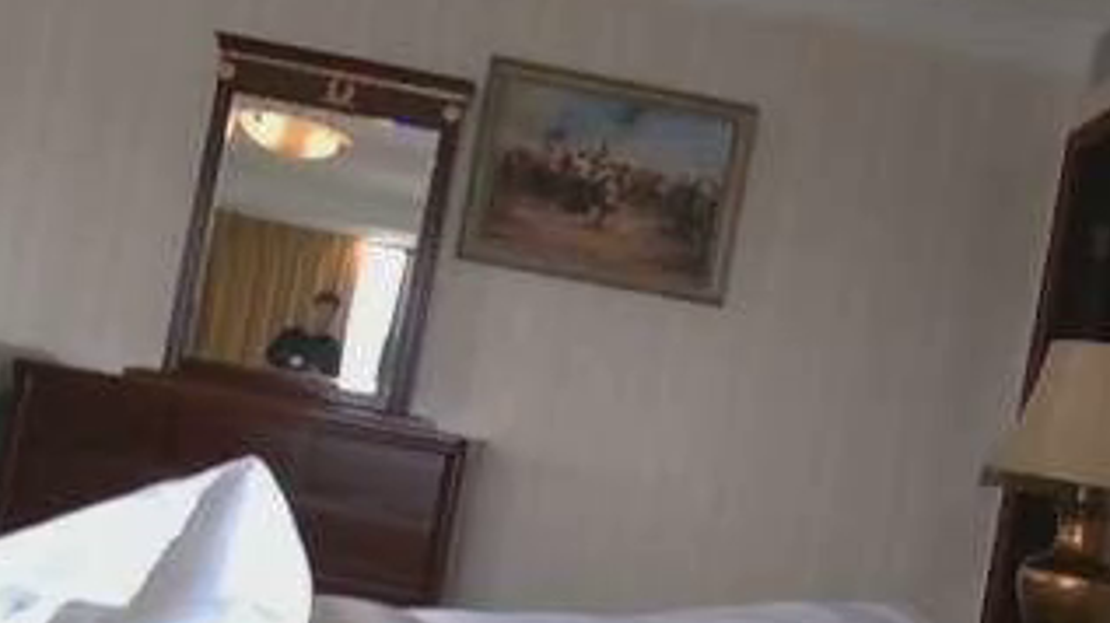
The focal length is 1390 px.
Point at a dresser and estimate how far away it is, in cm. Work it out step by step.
Pixel: (376, 481)
Edge pixels: (11, 433), (455, 519)
Span in the image = √((455 − 11)² + (519 − 433)²) = 452 px
True span ≈ 115.4 cm
Depth = focal length × true span / span in the image = 1390 × 115.4 / 452 = 354.9 cm
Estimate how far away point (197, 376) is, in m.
3.984
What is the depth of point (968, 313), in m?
4.204
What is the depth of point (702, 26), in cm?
415.0
